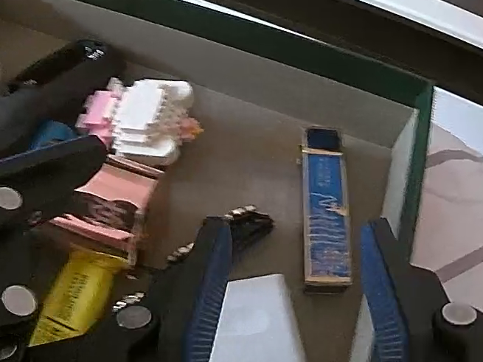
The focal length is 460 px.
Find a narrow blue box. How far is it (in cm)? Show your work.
Location: (327, 210)
Endpoints: (302, 209), (348, 208)
Span in pixels = √((348 − 302)² + (209 − 208)²) = 46 px
Real span ≈ 2.1 cm
Depth = focal length × real span ÷ span in pixels = 460 × 2.1 ÷ 46 = 21.0 cm
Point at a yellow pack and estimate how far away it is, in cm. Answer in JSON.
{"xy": [76, 290], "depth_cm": 15.9}
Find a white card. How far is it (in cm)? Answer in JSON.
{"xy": [256, 342], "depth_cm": 15.2}
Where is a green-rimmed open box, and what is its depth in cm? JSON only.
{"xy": [228, 32], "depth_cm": 21.1}
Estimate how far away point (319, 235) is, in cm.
18.9
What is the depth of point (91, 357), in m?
0.07
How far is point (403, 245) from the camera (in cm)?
15.6
